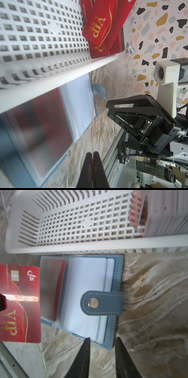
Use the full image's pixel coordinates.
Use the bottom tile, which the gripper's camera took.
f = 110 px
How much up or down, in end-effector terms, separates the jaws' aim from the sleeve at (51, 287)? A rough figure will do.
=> 1 cm up
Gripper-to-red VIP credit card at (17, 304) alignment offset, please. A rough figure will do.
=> 10 cm left; 1 cm up
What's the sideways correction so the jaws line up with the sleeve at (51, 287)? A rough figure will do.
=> 8 cm left
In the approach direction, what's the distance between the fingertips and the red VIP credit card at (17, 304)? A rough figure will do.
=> approximately 4 cm
